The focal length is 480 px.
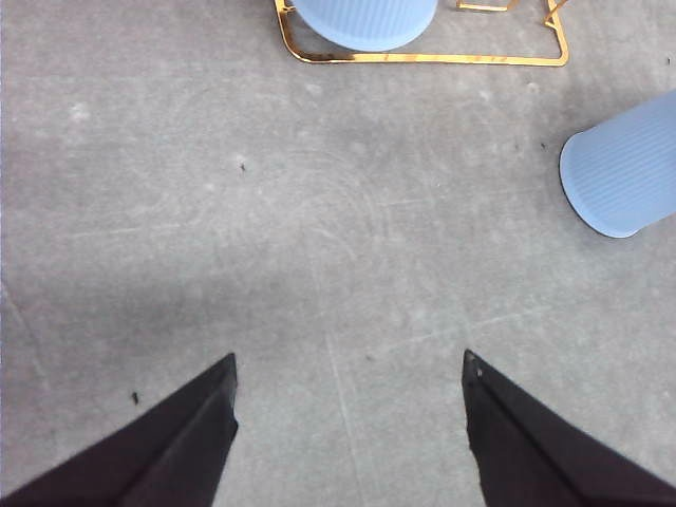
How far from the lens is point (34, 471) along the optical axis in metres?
0.19

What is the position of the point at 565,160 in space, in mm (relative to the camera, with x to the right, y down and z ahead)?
(155, -67, 349)

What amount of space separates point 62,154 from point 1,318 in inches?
3.14

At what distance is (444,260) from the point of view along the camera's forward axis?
0.961 feet

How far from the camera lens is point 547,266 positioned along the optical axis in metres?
0.32

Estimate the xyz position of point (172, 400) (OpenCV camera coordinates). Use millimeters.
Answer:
(-37, 31, 100)

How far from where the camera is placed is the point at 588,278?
33.2 centimetres

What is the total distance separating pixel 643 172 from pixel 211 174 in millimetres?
261

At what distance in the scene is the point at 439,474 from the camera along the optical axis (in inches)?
10.05

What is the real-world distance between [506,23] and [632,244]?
193mm

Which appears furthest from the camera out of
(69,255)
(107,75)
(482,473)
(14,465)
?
(107,75)

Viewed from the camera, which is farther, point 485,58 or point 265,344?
point 485,58

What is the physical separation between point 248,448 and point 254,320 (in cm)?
6.0

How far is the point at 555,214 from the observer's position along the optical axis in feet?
1.10

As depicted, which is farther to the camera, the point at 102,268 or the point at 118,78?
the point at 118,78

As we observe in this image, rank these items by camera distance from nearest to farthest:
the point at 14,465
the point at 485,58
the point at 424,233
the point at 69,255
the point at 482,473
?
the point at 482,473 < the point at 14,465 < the point at 69,255 < the point at 424,233 < the point at 485,58

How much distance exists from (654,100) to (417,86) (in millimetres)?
151

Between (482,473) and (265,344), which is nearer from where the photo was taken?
(482,473)

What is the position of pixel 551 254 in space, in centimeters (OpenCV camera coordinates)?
(13.5, 0.1, 32.6)

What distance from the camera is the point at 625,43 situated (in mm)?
423

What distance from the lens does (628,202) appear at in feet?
1.04

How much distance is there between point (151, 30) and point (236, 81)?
0.05 m

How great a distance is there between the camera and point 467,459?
26.3cm
